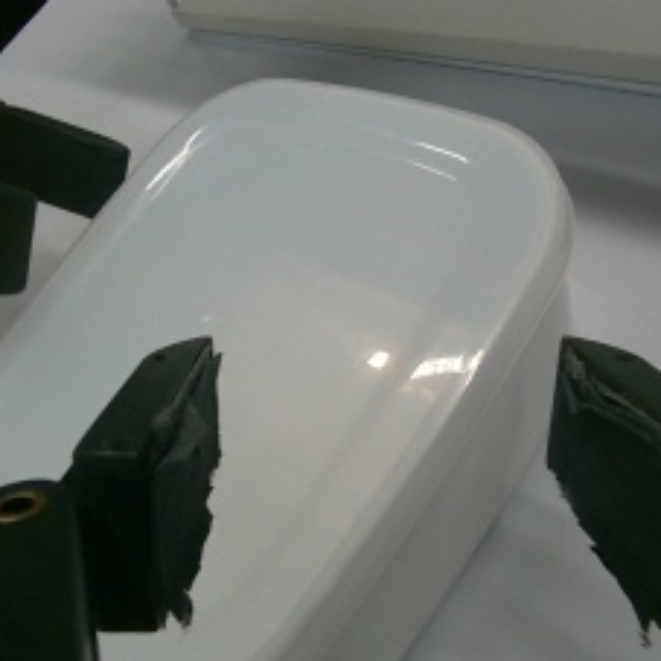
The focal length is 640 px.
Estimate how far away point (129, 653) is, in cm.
9.3
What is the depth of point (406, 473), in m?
0.098
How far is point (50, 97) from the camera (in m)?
0.352
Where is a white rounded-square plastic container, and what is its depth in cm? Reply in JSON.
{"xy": [333, 228], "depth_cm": 12.8}
